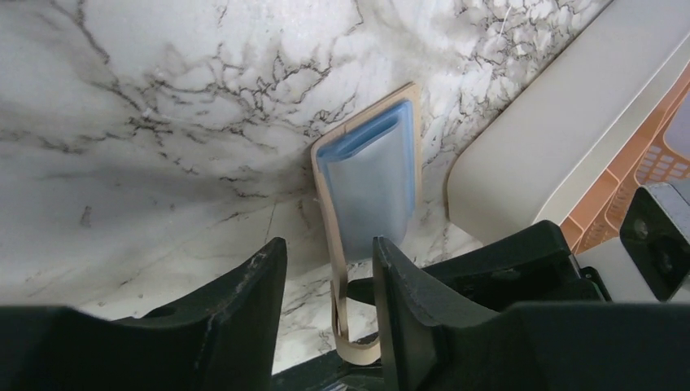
Q: Which is further into the scene, the spot at pixel (x=597, y=85) or the spot at pixel (x=140, y=138)?
A: The spot at pixel (x=597, y=85)
Q: Distance, the spot at pixel (x=597, y=85) to the spot at pixel (x=608, y=102)?
A: 22 mm
Q: Which is at a greater distance from the camera, the spot at pixel (x=608, y=102) or the spot at pixel (x=216, y=270)?
A: The spot at pixel (x=608, y=102)
Q: Estimate depth: the spot at pixel (x=67, y=134).
A: 110 mm
Q: If I'm looking through this camera, how far away is the spot at pixel (x=577, y=221)?
A: 444 mm
